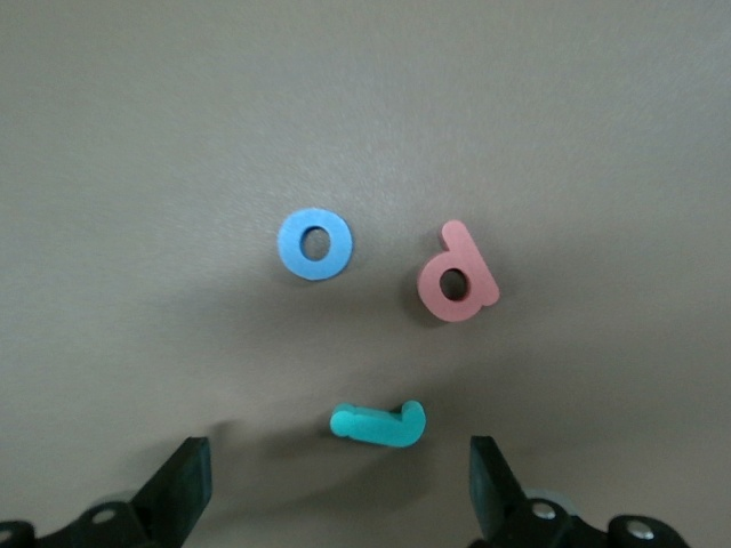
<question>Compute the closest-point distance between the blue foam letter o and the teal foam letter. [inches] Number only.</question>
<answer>2</answer>
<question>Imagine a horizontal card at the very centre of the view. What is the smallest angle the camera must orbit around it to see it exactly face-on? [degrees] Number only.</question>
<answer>4</answer>
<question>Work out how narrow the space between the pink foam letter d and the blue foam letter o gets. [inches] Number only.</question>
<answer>1</answer>
